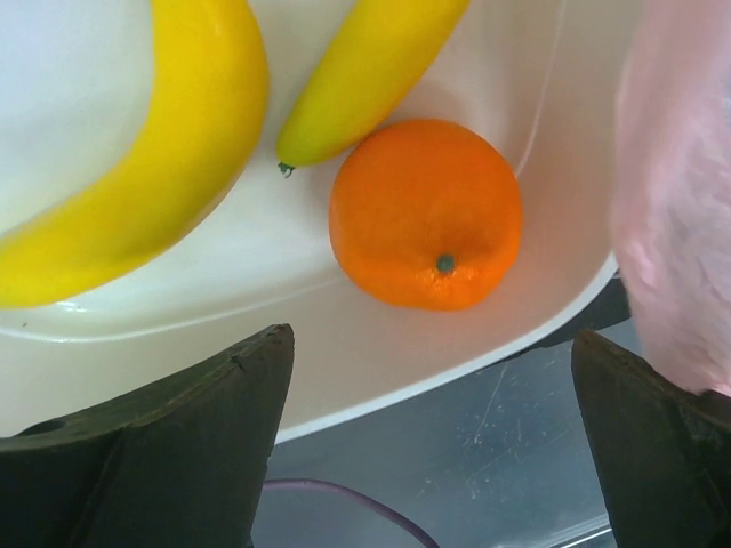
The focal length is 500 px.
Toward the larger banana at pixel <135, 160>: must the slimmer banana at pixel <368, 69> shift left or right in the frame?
left
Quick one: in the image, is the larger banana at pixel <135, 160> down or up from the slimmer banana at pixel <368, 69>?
down
